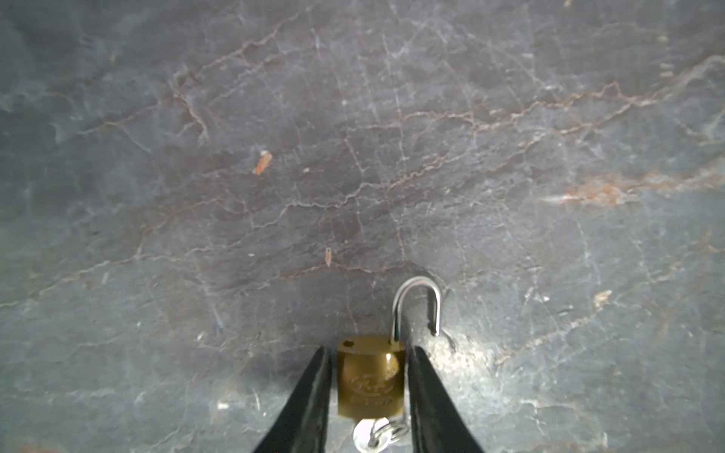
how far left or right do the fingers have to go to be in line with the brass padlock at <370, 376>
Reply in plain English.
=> The lateral move that lines the hand up with the brass padlock at <370, 376> is 2 mm to the right.
